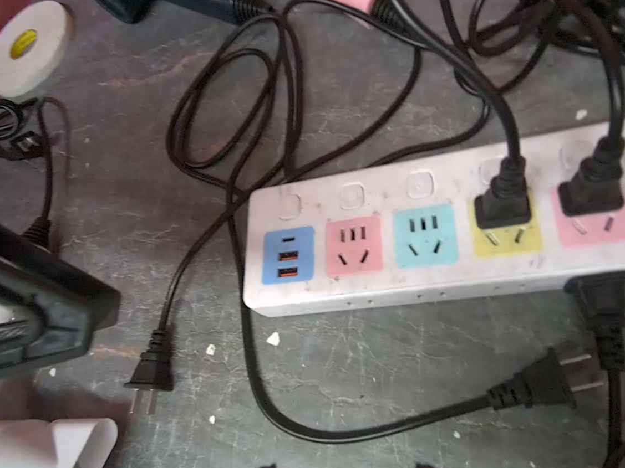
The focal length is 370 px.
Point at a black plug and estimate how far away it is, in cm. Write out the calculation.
Location: (503, 205)
Endpoints: (480, 195), (526, 189)
Apparent size = √((526 - 480)² + (195 - 189)²) = 46 px
True size ≈ 2.2 cm
Depth = focal length · true size / apparent size = 370 · 2.2 / 46 = 17.7 cm
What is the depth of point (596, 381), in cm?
19.0
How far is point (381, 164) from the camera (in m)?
0.265
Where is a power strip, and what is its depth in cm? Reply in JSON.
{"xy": [373, 237], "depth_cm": 21.9}
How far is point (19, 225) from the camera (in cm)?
35.9
